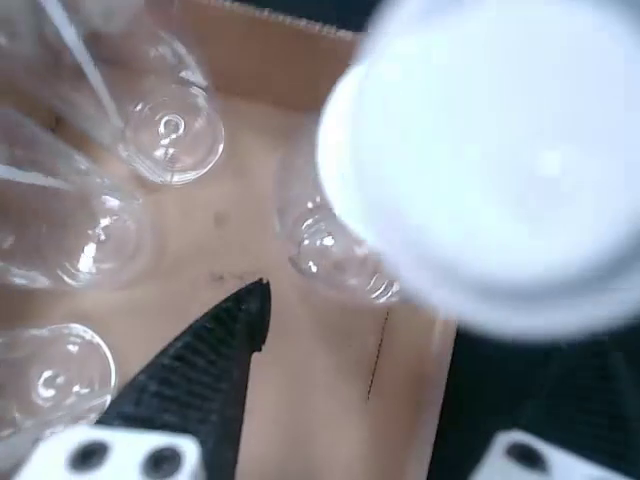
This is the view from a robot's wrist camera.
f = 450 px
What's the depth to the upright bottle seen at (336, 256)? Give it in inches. The depth is 7 in.
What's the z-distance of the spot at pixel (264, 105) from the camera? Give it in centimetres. It's about 18 cm away.
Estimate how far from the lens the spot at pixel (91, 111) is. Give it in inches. It's roughly 7 in from the lens.
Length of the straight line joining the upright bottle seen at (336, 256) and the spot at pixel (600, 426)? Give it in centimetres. roughly 10 cm
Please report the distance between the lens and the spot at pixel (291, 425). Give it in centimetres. I'd estimate 16 cm.
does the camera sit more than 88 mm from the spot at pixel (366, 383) Yes.
